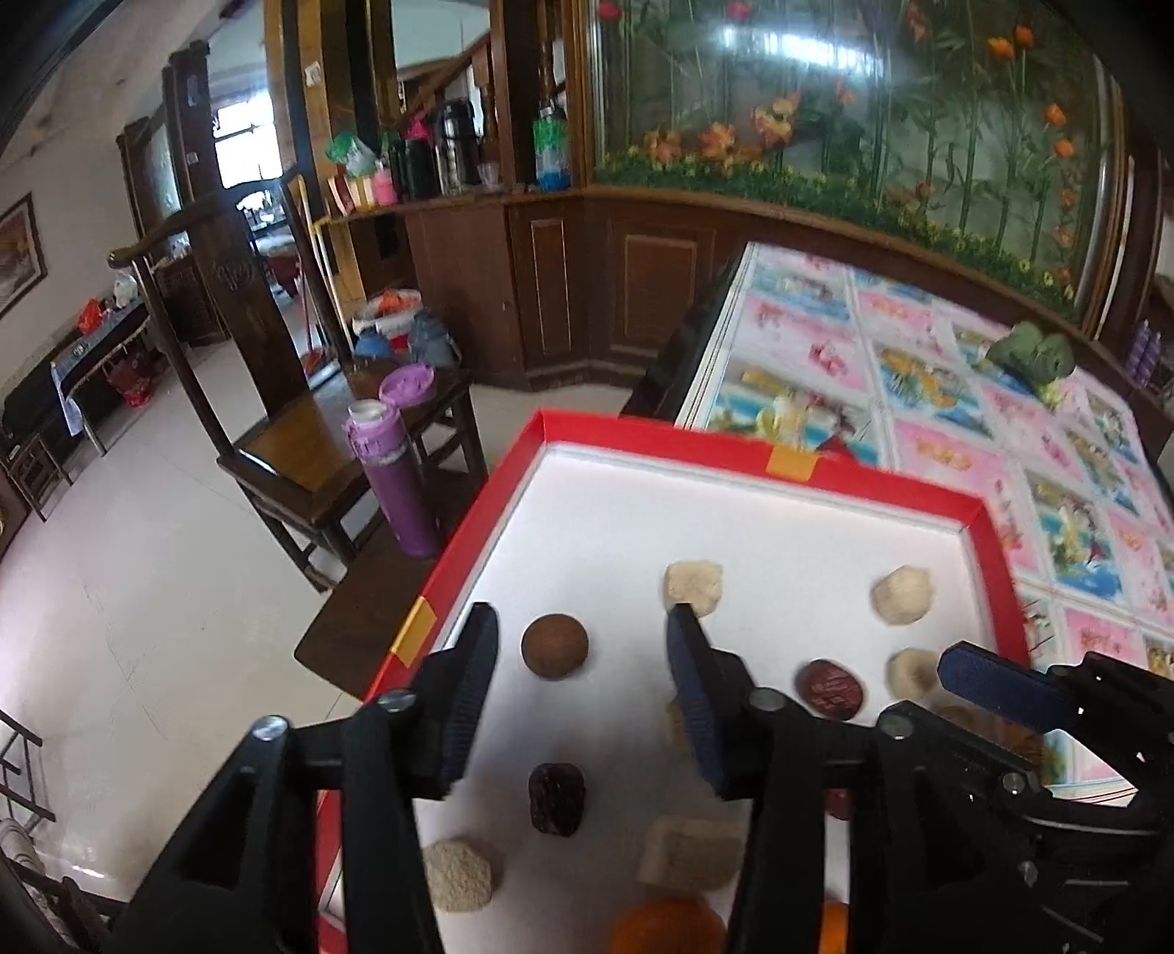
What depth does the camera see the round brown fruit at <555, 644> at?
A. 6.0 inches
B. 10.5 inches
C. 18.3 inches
A
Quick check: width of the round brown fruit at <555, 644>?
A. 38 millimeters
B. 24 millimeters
B
